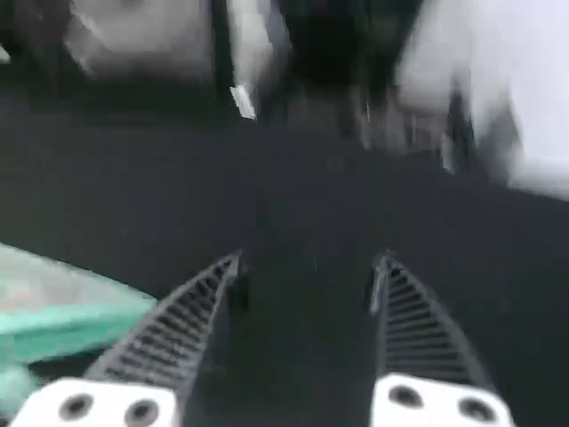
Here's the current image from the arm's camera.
please estimate depth for point [476, 406]
I need it in cm.

I'd say 7.7 centimetres.

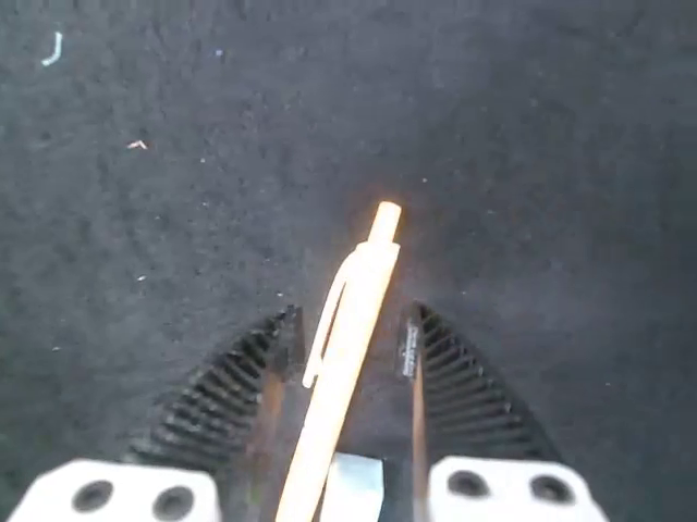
please estimate depth for point [429, 189]
I need it in cm.

I'd say 13.0 centimetres.

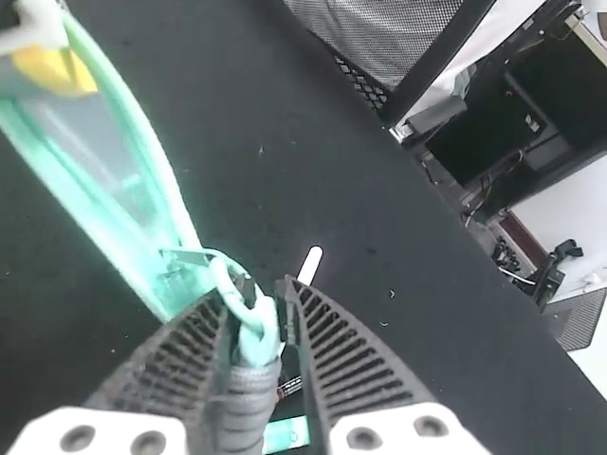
please estimate depth for point [203, 154]
I need it in cm.

I'd say 40.2 centimetres.

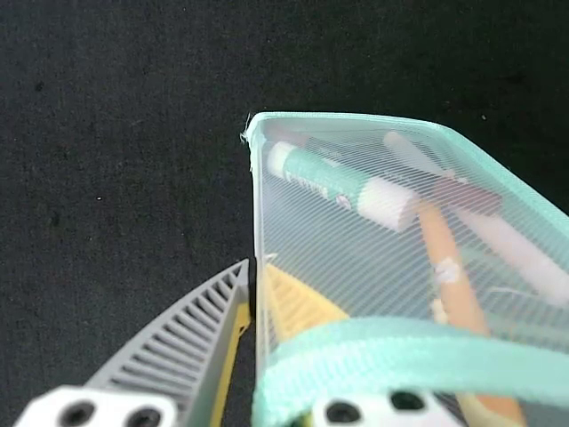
please estimate depth for point [223, 123]
I need it in cm.

I'd say 22.3 centimetres.

